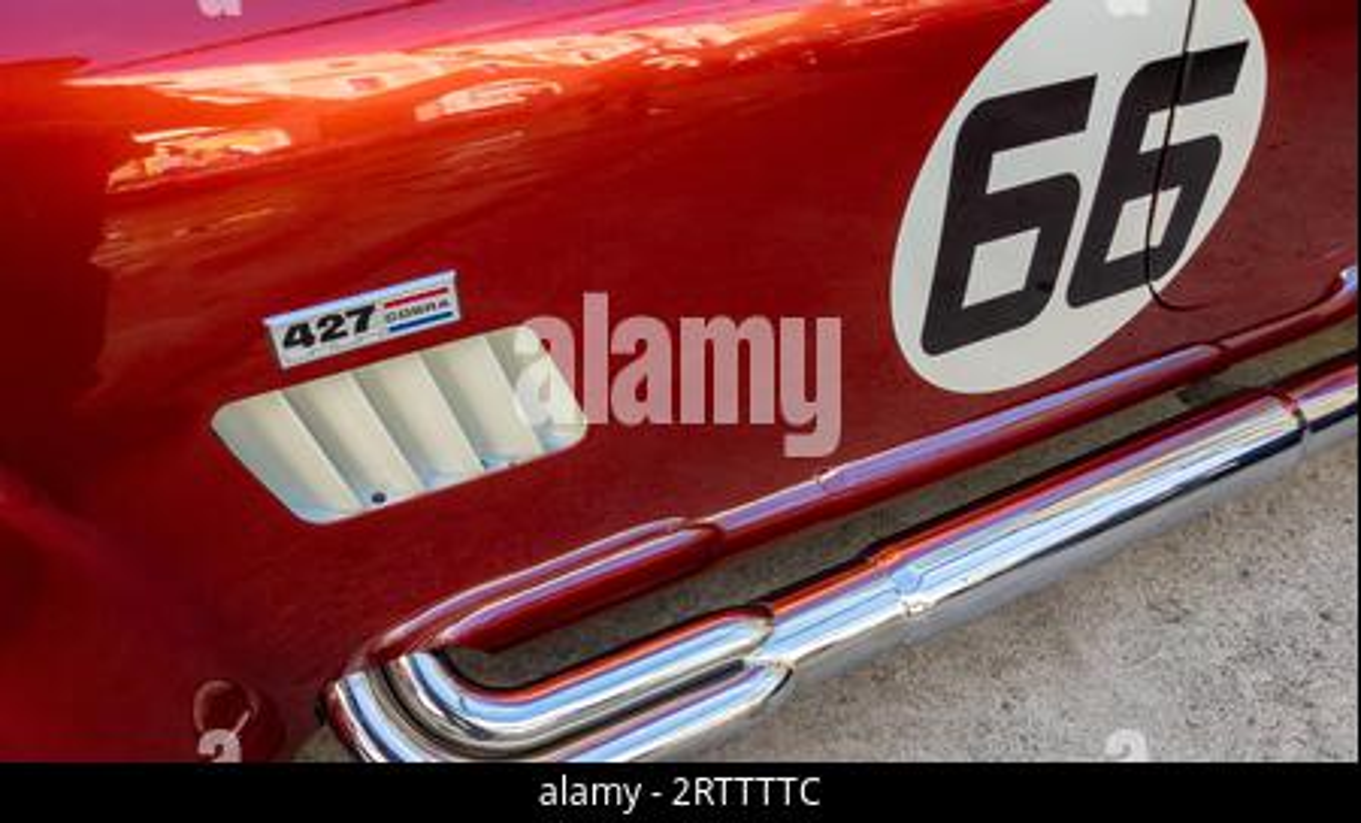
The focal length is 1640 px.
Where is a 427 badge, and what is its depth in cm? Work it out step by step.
Pixel: (364, 319)
Endpoints: (273, 343), (458, 295)
Span in the image = sqrt((458 - 273)^2 + (343 - 295)^2) = 191 px
Real span: about 14.1 cm
Distance = focal length * real span / span in the image = 1640 * 14.1 / 191 = 121.1 cm
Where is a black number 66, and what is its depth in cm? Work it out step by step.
Pixel: (1066, 195)
Endpoints: (923, 325), (1247, 46)
Span in the image = sqrt((1247 - 923)^2 + (325 - 46)^2) = 428 px
Real span: about 38.3 cm
Distance = focal length * real span / span in the image = 1640 * 38.3 / 428 = 146.8 cm
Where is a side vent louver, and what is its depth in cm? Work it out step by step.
Pixel: (406, 425)
Endpoints: (240, 458), (570, 391)
Span in the image = sqrt((570 - 240)^2 + (458 - 391)^2) = 337 px
Real span: about 27.0 cm
Distance = focal length * real span / span in the image = 1640 * 27.0 / 337 = 131.4 cm
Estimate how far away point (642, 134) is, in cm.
123.8
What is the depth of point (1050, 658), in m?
1.797
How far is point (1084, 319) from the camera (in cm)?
157.5
